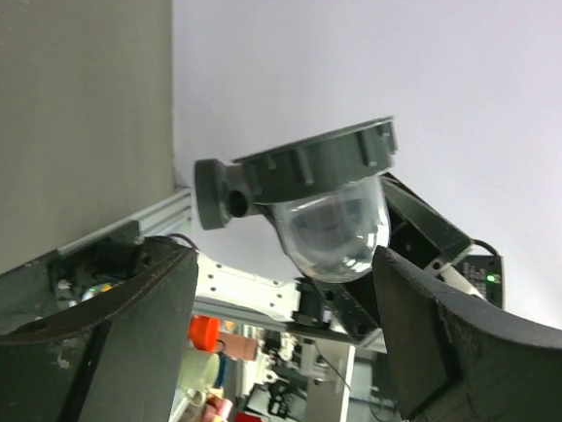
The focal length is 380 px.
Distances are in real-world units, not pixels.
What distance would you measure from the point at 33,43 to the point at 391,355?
508 mm

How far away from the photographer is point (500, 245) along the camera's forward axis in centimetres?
72.9

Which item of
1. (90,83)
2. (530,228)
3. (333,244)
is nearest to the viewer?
(333,244)

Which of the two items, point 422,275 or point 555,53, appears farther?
point 555,53

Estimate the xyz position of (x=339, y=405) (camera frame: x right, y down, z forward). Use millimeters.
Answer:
(159, 527, 1027)

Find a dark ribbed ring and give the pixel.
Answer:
(325,158)

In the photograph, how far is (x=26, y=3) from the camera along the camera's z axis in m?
0.417

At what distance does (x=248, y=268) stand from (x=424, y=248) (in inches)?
25.17

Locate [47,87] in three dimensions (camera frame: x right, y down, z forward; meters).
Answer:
(-0.287, -0.151, 0.459)

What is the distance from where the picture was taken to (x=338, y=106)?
2.385 ft

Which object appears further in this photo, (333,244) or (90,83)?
(90,83)

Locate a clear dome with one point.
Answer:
[334, 230]

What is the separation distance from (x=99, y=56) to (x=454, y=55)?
582 millimetres

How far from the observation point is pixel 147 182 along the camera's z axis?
707mm

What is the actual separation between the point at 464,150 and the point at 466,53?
0.169m

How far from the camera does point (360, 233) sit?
14.7 centimetres

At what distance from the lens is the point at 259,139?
778mm

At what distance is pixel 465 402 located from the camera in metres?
0.072

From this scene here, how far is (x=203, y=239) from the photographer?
0.903 m
